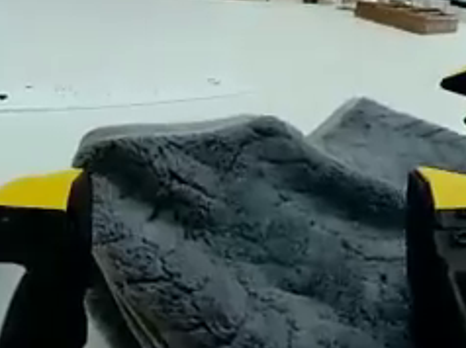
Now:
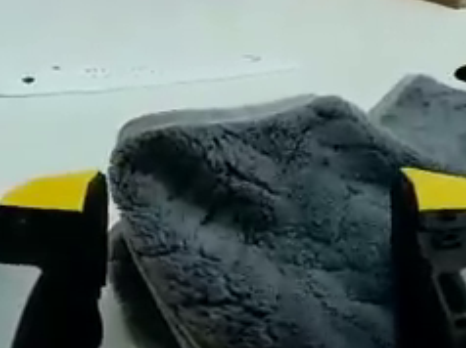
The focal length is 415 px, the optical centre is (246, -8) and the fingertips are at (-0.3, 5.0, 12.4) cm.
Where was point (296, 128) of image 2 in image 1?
[234, 142]
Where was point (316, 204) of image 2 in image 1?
[249, 208]
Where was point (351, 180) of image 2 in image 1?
[283, 190]
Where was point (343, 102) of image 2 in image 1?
[279, 122]
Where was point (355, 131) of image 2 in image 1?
[289, 148]
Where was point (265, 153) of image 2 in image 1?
[205, 163]
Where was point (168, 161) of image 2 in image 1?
[119, 166]
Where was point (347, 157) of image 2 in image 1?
[281, 170]
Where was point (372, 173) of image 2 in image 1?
[302, 184]
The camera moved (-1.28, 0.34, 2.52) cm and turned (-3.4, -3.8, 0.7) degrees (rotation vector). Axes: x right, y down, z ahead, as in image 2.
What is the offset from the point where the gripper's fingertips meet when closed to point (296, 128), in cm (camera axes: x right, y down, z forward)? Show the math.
Match in image 1: (234, 142)
Lens distortion: too large to triangulate
Estimated depth ≈ 16.0 cm
Right of the camera ≈ 2.0 cm
Down from the camera ≈ 5.5 cm
From the fingertips = (right, down, depth) - fingertips = (2.0, 5.5, 16.0) - (-0.3, 5.0, 12.4) = (2.3, 0.5, 3.6) cm
Between the fingers? no
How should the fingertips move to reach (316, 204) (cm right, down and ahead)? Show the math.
Match in image 1: (249, 208)
Lens distortion: too large to triangulate
Estimated depth ≈ 13.5 cm
Right of the camera ≈ 2.5 cm
Down from the camera ≈ 7.7 cm
From the fingertips = (right, down, depth) - fingertips = (2.5, 7.7, 13.5) - (-0.3, 5.0, 12.4) = (2.8, 2.7, 1.1) cm
Between the fingers? no
